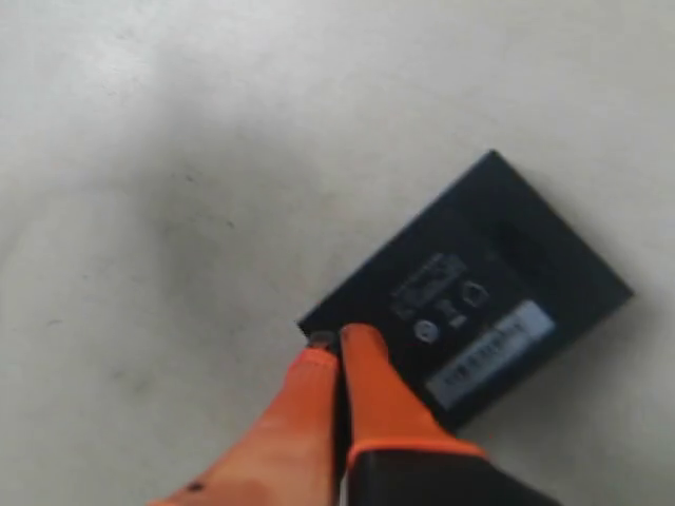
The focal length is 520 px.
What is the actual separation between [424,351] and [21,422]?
0.633 ft

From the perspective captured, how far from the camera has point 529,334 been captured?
0.468 ft

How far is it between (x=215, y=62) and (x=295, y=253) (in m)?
0.083

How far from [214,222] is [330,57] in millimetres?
78

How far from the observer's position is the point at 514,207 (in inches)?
5.70

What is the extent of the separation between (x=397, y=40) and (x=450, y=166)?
0.160 feet

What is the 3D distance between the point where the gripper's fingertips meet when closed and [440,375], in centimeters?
4.2

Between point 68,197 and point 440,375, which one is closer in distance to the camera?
point 440,375

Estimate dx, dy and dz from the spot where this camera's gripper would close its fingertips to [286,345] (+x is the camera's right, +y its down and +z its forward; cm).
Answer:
(-2.0, 0.9, 7.5)

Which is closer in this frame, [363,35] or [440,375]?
[440,375]

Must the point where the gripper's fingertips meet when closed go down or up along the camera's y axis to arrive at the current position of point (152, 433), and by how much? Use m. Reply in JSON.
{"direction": "down", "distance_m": 0.049}

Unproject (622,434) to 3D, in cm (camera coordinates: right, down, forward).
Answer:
(8.7, 6.2, 15.9)

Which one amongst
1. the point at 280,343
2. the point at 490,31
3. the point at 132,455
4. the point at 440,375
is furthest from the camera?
the point at 132,455

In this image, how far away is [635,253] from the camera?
6.26 inches

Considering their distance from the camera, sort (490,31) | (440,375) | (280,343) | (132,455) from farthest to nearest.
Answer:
(132,455) → (280,343) → (490,31) → (440,375)

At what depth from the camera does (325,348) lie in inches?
4.11

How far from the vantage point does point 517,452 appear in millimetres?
169

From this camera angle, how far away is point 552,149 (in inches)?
6.59

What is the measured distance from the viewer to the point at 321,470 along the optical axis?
66mm

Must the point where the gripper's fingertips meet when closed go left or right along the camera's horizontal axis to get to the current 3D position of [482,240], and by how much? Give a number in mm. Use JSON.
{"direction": "right", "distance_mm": 40}

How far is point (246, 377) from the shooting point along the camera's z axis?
0.655ft

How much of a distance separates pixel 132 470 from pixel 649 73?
0.238 metres

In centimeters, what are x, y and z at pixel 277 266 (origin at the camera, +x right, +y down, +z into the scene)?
(-2.2, 1.3, 19.6)

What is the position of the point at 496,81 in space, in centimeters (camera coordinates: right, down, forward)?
(5.3, -5.0, 17.3)

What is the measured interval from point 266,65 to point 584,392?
159 mm

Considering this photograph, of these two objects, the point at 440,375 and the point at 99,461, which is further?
the point at 99,461

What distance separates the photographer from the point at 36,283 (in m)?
0.233
